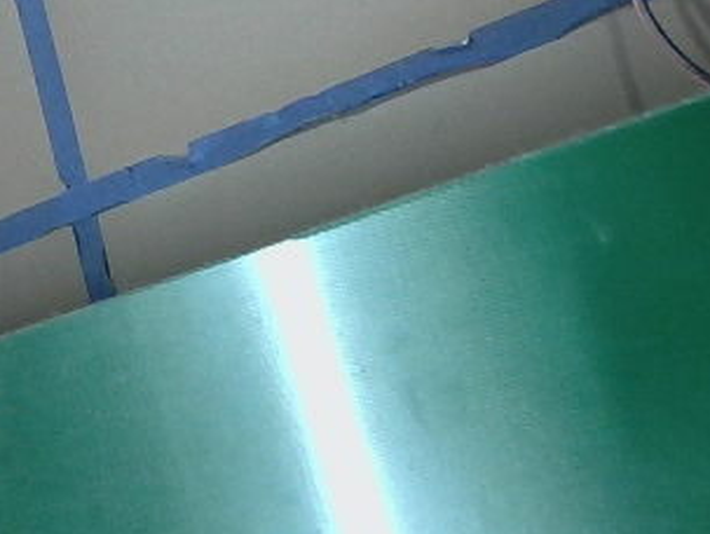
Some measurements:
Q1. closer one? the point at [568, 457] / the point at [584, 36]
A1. The point at [568, 457] sits closer.

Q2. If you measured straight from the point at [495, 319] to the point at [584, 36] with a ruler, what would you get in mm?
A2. Best guess: 94 millimeters.

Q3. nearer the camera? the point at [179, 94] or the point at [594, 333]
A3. The point at [594, 333], by the look of it.

